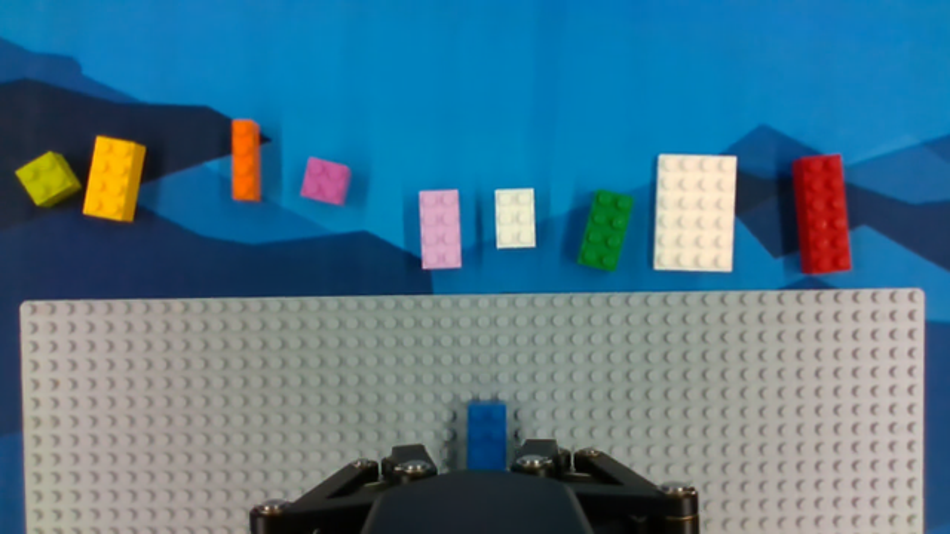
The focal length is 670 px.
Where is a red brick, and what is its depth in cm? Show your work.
Position in the image: (820, 212)
Edge pixels: (816, 156), (827, 273)
Size in the image = √((827 − 816)² + (273 − 156)²) = 118 px
Real size ≈ 4.8 cm
Distance from the camera = focal length × real size / size in the image = 670 × 4.8 / 118 = 27.3 cm
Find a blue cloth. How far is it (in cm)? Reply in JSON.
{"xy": [444, 89], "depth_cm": 28.6}
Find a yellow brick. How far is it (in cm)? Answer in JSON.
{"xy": [115, 177], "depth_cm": 27.7}
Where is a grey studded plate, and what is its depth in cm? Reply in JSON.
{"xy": [772, 401], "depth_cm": 28.9}
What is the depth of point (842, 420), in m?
0.289
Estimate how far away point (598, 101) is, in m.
0.287
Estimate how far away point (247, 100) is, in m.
0.286
